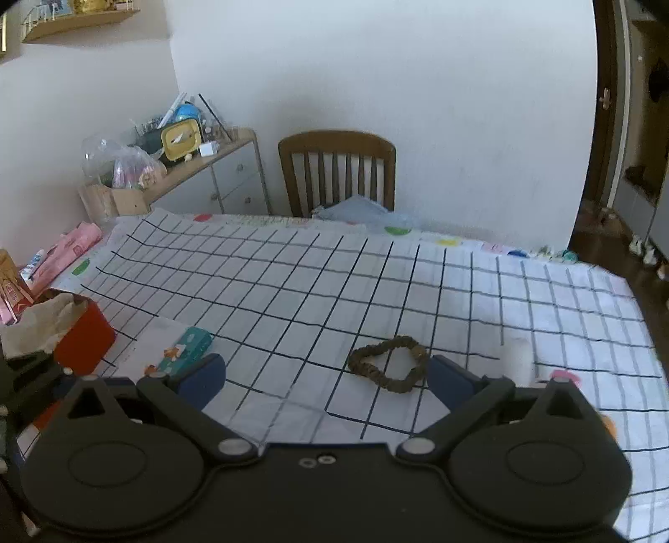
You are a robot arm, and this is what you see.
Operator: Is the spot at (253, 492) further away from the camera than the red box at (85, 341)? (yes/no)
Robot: No.
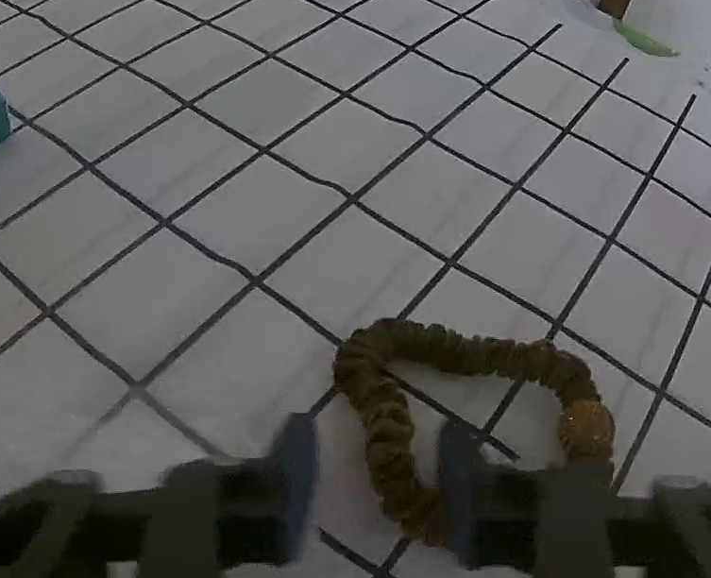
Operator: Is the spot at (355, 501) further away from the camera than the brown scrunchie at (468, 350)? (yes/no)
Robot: No.
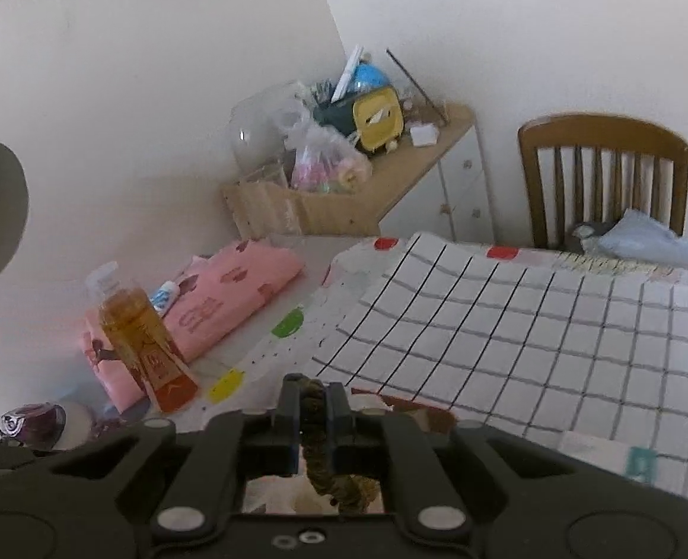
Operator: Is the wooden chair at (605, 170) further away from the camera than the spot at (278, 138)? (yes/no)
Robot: Yes.
